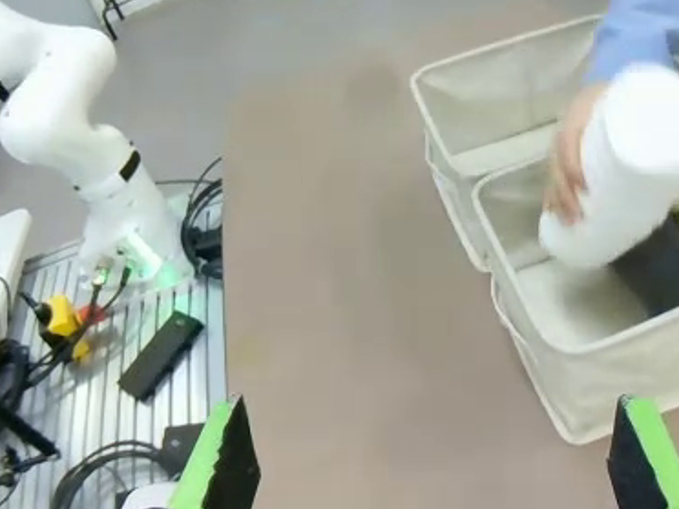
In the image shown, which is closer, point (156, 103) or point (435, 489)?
point (435, 489)

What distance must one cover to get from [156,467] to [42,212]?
2.327m

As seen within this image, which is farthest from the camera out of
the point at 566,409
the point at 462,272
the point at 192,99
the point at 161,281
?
the point at 192,99

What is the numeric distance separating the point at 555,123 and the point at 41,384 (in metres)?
0.893

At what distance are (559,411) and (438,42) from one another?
72.2cm

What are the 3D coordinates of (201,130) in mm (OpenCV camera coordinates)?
(-614, -539, 2843)

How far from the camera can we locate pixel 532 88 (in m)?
0.791

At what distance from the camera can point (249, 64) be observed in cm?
315.3

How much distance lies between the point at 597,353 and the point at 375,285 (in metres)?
0.334

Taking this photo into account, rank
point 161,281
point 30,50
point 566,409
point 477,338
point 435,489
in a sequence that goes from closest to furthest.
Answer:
point 566,409, point 435,489, point 477,338, point 30,50, point 161,281

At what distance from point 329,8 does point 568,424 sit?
318.1 cm

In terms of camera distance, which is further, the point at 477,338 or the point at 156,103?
the point at 156,103

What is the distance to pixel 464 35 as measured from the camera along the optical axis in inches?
41.57

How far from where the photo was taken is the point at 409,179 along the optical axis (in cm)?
84.5

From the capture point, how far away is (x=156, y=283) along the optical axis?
107.4 centimetres

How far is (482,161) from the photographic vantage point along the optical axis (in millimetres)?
823

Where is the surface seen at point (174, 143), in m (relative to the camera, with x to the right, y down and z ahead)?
(-0.739, -0.486, 2.851)

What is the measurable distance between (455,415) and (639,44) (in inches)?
15.02

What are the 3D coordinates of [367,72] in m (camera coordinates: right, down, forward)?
(0.043, -0.301, 1.063)

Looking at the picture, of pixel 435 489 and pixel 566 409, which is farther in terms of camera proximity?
pixel 435 489

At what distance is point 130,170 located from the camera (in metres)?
1.003

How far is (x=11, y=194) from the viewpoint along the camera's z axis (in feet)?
10.019

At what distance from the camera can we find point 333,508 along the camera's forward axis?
578mm
